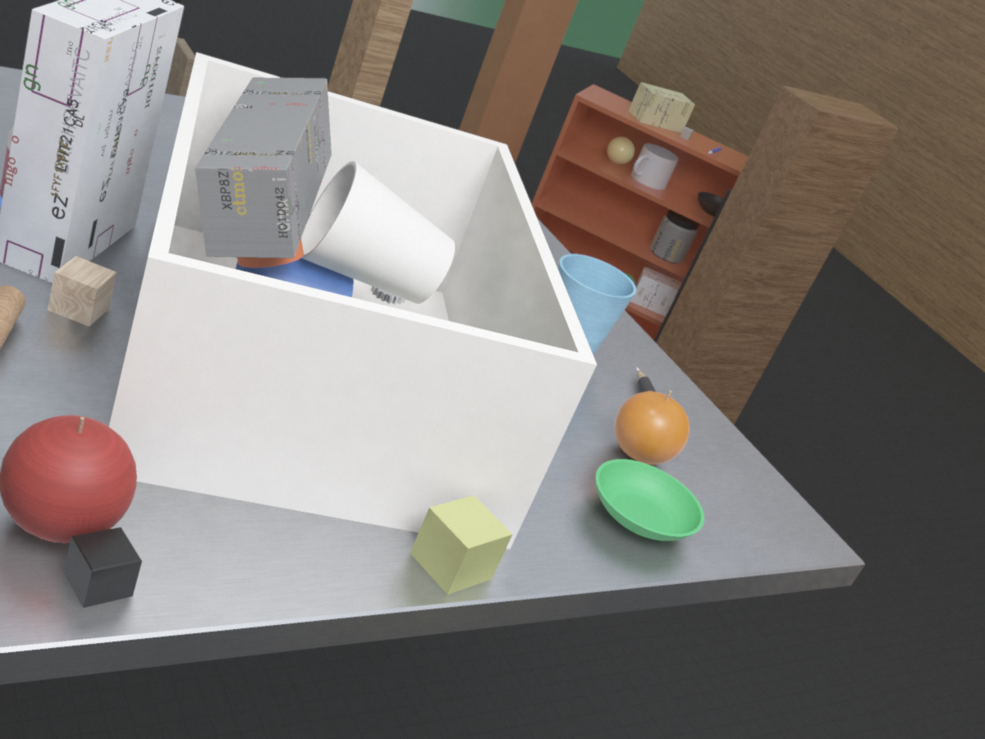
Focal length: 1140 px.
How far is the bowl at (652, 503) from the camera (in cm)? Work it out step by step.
Real size ~ 9.6 cm
Opposite edges: (596, 475), (700, 527)
Apparent size = sqrt((700 - 596)**2 + (527 - 475)**2) = 116 px
Depth = focal length * real size / apparent size = 1140 * 9.6 / 116 = 94.3 cm
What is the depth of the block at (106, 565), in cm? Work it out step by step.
Real size ~ 4.7 cm
Opposite edges: (65, 575), (140, 557)
Apparent size = sqrt((140 - 65)**2 + (575 - 557)**2) = 77 px
Depth = focal length * real size / apparent size = 1140 * 4.7 / 77 = 69.6 cm
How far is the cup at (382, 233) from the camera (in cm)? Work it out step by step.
Real size ~ 7.6 cm
Opposite edges: (359, 281), (400, 199)
Apparent size = sqrt((400 - 359)**2 + (281 - 199)**2) = 92 px
Depth = focal length * real size / apparent size = 1140 * 7.6 / 92 = 94.2 cm
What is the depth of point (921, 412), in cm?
366.8
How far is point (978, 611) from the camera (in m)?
2.74
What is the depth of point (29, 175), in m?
0.90
